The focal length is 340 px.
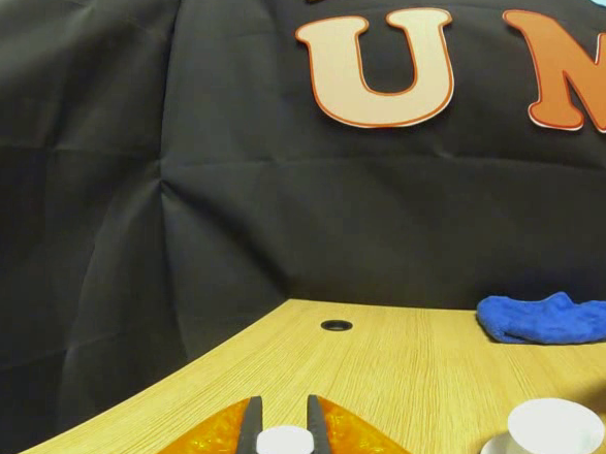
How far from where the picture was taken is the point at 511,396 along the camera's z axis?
0.915 ft

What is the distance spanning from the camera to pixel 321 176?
26.55 inches

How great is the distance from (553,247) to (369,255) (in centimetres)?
39.5

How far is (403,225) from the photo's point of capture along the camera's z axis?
2.088 feet

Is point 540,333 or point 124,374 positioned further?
point 124,374

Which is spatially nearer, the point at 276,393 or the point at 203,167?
the point at 276,393

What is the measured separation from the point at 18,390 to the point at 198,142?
0.664m

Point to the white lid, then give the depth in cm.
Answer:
(283, 446), 9.0 cm

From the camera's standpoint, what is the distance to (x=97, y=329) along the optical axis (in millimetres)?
476

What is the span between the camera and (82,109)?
46.9cm

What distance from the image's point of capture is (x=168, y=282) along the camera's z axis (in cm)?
68.1

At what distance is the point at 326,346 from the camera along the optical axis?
0.473 metres

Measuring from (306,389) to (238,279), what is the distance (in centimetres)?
41.8

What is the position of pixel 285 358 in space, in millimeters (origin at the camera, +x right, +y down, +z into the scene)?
(-23, 207, 425)

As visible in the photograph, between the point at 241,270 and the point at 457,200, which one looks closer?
the point at 457,200

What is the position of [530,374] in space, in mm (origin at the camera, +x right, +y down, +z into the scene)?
(311, 206, 323)

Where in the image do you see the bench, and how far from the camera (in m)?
(401, 371), 0.380 m

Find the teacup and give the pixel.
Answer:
(552, 431)

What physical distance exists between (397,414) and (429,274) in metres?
0.400

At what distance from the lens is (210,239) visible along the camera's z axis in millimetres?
708
